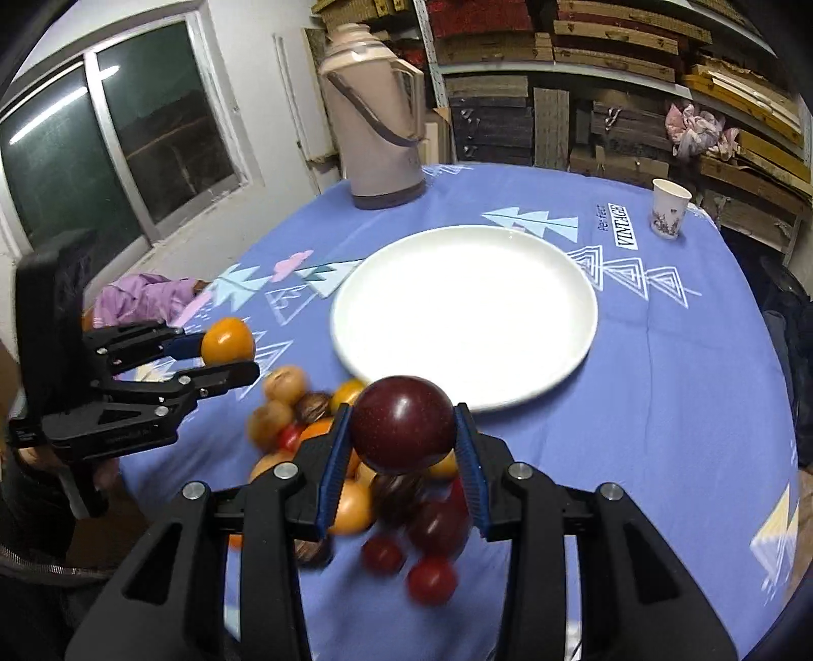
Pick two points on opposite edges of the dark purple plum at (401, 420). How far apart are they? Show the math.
Physical size: about 3.5 cm
Opposite edges: (396, 375), (408, 473)
Size in pixels = sqrt((408 - 396)^2 + (473 - 375)^2) = 99 px
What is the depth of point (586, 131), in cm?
117.9
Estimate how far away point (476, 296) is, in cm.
32.6
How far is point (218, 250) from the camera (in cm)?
121.8
